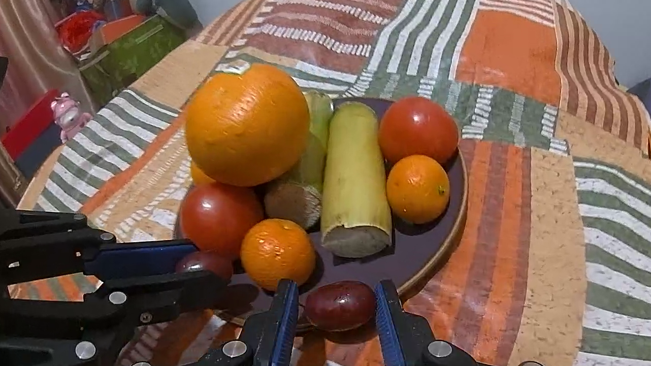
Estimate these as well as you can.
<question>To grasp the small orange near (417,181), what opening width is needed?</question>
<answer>31mm</answer>
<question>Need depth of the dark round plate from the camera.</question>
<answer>145mm</answer>
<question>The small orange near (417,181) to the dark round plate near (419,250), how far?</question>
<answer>33mm</answer>
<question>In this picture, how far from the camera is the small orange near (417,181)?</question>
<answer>147mm</answer>
